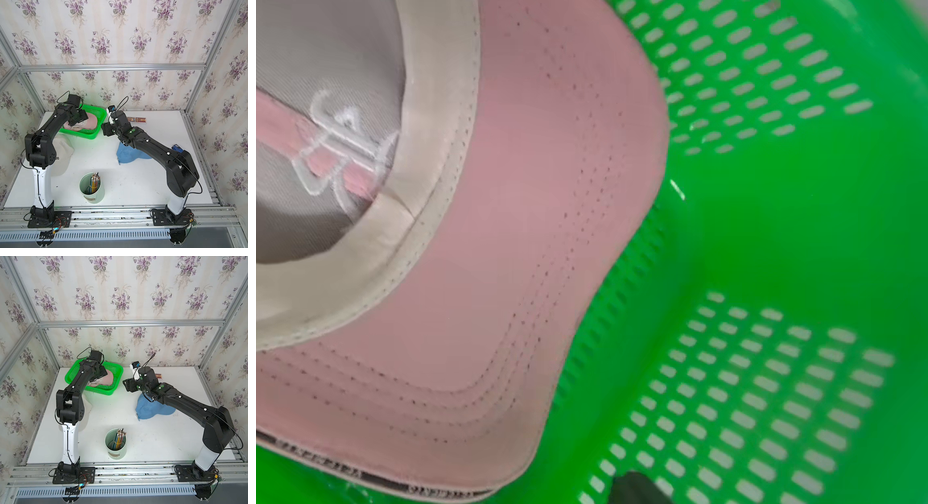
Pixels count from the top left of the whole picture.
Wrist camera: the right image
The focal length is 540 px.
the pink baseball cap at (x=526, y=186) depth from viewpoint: 21.0 cm
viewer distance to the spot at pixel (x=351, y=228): 18.1 cm
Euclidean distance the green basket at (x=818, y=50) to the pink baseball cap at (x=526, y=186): 10.0 cm
